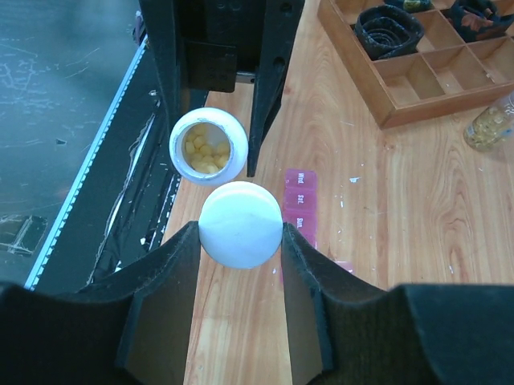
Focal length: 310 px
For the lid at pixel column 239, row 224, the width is 0.037 m.
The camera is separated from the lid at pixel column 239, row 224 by 0.138 m.
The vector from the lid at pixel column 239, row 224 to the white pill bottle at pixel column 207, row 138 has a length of 0.076 m.
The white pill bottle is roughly 0.046 m across.
